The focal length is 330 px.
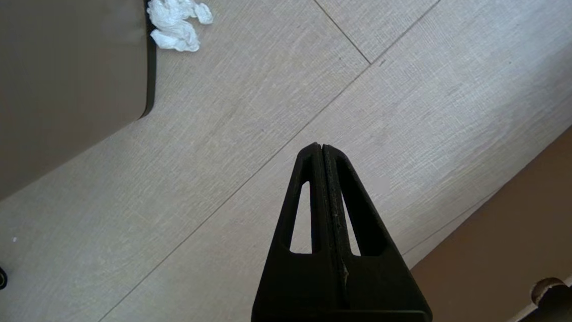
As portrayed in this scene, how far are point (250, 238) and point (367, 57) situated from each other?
24.5 cm

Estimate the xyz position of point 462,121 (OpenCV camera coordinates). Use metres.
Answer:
(0.178, -0.040, 0.327)

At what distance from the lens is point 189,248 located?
0.414 metres

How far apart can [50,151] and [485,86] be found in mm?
362

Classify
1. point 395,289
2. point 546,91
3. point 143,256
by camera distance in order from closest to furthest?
1. point 395,289
2. point 546,91
3. point 143,256

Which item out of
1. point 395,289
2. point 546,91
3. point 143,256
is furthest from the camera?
point 143,256

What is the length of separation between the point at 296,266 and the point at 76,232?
0.439 metres

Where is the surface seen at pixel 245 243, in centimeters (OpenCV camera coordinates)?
(-5.1, 10.2, 40.5)

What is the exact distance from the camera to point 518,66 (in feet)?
0.982

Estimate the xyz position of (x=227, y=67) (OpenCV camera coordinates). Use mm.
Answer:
(-57, -91, 323)

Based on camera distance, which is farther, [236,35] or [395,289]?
[236,35]

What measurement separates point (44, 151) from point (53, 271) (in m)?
0.331

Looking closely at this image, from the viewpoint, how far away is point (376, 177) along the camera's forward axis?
359 mm

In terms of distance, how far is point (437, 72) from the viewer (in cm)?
30.8

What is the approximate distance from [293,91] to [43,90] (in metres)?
0.202

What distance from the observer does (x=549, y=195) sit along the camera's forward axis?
0.316 meters

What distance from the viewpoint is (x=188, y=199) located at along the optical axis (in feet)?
1.265

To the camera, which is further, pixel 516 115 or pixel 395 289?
pixel 516 115

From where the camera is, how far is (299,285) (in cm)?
7.5

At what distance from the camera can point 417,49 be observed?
30.1 cm

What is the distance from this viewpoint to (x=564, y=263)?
0.272 metres

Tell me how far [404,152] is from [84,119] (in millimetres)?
293

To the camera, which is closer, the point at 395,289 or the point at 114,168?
the point at 395,289
